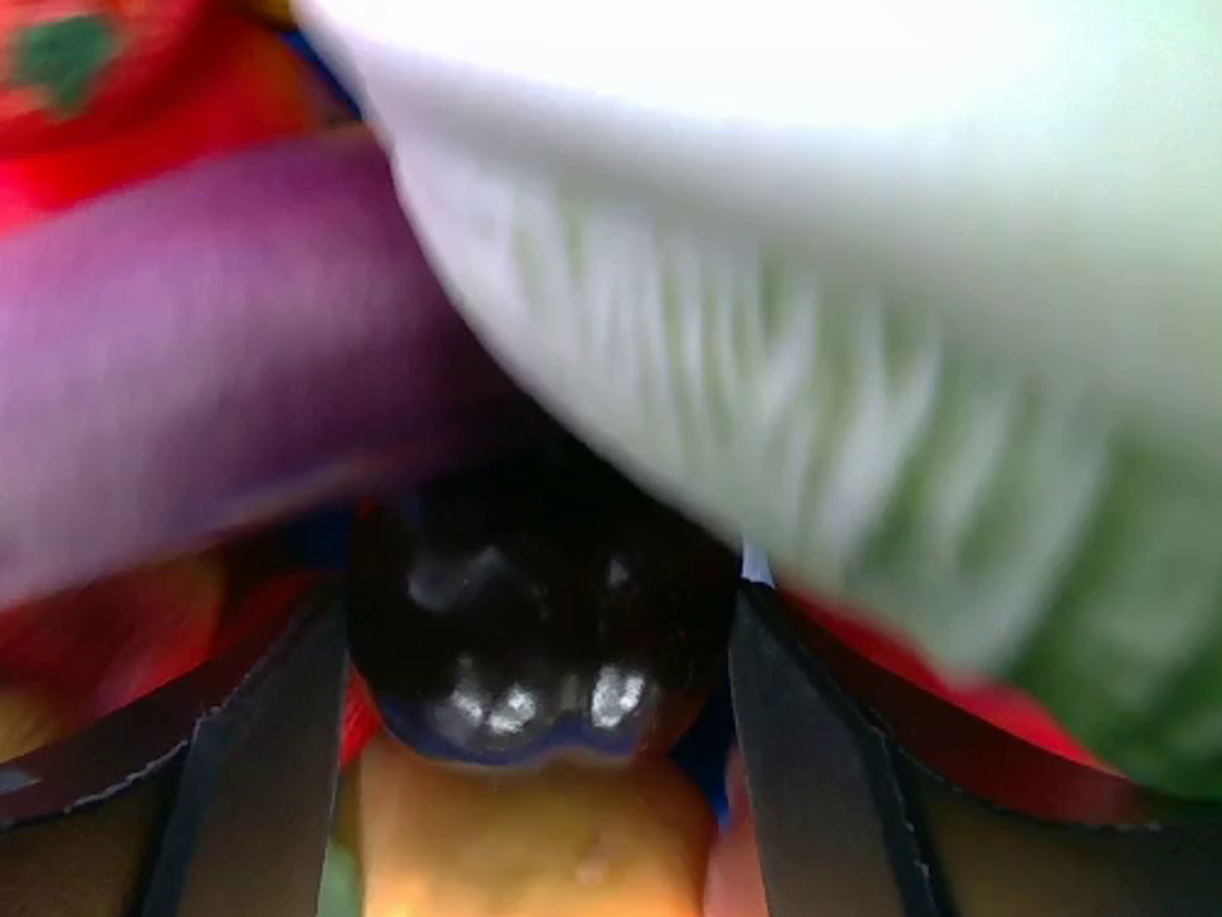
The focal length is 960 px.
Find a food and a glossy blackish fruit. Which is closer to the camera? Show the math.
Food: at (529, 898), depth ≈ 16.0 cm
Glossy blackish fruit: at (538, 617), depth ≈ 12.6 cm
Depths: 12.6 < 16.0
Closer to the camera: glossy blackish fruit
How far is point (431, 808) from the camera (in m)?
0.168
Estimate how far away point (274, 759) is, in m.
0.104
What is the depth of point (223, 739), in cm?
8.8
